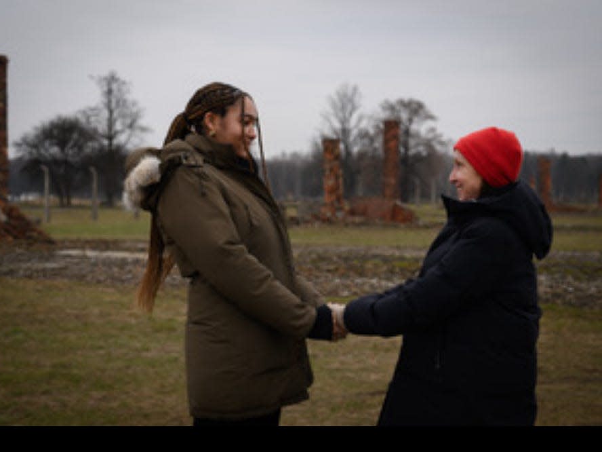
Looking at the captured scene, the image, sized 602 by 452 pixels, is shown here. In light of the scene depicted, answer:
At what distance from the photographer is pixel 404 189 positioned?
59.7 m

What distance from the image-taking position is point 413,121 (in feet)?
198

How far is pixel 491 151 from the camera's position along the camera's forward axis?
2.26 meters

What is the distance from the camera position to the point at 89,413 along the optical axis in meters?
4.50

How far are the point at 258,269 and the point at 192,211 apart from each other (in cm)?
32

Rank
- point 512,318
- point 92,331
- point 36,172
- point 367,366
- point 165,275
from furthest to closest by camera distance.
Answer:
point 36,172
point 92,331
point 367,366
point 165,275
point 512,318

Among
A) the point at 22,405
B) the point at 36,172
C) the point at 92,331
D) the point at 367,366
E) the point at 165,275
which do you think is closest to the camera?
the point at 165,275

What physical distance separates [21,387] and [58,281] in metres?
5.58

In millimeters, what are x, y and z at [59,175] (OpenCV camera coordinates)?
(-21647, -4524, 56299)

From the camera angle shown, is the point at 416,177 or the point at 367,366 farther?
the point at 416,177

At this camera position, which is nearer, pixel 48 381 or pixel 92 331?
pixel 48 381

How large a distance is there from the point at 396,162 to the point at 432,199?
112 feet

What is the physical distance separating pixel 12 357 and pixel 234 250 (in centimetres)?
449

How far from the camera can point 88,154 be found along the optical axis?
2207 inches

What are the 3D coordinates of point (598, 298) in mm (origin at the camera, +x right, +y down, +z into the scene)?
(4227, 1036, 8988)

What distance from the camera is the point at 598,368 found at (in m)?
5.72

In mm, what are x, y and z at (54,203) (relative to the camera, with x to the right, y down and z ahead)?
(-24003, -2146, 61221)

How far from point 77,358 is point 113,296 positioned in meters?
3.15

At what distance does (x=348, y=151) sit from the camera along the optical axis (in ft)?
191

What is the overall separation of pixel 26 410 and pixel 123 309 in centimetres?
357

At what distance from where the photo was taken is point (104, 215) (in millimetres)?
39889

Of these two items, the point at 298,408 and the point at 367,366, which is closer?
the point at 298,408

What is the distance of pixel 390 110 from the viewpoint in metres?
61.1
